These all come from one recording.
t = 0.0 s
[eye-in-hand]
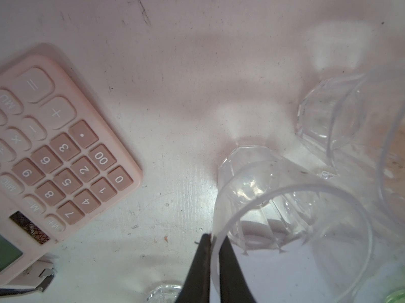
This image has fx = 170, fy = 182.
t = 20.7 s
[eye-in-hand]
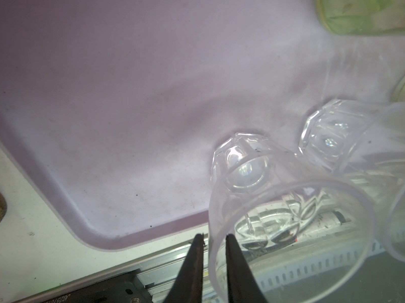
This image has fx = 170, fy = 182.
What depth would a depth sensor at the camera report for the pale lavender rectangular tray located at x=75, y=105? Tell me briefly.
Estimated at 13.4 cm.

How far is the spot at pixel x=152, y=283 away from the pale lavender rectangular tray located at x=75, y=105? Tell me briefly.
Roughly 21.3 cm.

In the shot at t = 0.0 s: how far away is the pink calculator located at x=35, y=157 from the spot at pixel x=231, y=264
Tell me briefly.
Close to 16.3 cm.

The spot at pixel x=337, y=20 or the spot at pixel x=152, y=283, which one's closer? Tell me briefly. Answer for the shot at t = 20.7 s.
The spot at pixel x=337, y=20 is closest.

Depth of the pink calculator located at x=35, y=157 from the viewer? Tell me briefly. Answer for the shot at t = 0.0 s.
Roughly 14.2 cm.

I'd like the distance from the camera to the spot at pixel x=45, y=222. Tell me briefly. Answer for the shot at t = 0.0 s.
About 15.4 cm.

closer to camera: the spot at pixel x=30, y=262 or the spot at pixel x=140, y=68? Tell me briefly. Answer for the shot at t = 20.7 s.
The spot at pixel x=140, y=68 is in front.

